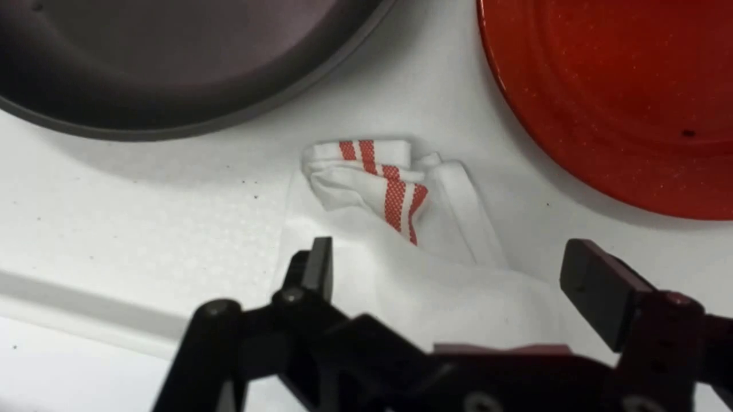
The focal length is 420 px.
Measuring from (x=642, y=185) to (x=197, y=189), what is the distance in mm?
269

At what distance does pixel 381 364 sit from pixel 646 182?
22.7cm

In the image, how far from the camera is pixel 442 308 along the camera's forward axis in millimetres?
243

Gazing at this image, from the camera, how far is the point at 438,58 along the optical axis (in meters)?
0.26

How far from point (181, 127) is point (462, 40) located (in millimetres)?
171

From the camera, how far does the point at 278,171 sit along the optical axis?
268 mm

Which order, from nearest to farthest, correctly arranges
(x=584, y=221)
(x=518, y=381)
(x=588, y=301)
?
(x=518, y=381), (x=588, y=301), (x=584, y=221)

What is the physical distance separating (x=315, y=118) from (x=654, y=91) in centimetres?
20.4

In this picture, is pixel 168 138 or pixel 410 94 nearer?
pixel 168 138

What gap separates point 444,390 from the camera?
0.07 meters

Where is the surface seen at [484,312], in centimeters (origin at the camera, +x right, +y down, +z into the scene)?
(6.8, 6.1, 24.3)

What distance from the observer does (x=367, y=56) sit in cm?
26.3

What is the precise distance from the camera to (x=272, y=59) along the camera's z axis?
26.2 centimetres

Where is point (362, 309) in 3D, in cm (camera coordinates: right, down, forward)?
(-0.3, 6.0, 24.4)

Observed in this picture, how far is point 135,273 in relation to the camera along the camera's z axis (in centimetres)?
27.8

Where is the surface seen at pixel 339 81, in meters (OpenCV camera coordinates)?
(-0.018, -0.079, 0.264)

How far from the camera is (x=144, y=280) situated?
0.28 m

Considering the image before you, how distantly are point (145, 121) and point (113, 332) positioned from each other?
0.14 metres

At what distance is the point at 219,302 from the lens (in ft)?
0.35

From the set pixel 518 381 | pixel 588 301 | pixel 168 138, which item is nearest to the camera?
pixel 518 381

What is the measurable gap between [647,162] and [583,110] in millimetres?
47

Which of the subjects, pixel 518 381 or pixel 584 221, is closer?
pixel 518 381

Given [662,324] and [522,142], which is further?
[522,142]
